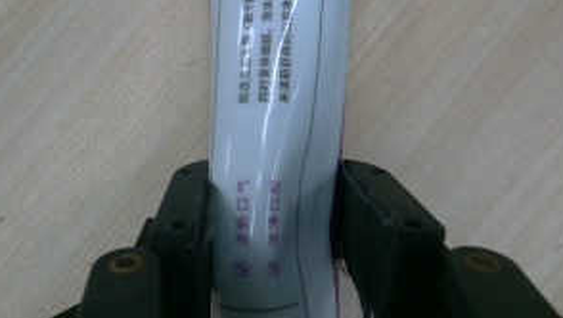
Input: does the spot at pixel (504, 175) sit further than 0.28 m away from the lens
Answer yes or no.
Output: No.
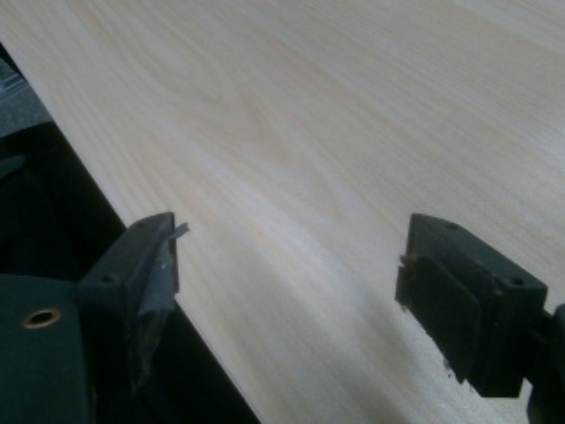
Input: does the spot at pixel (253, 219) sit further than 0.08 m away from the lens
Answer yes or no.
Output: Yes.
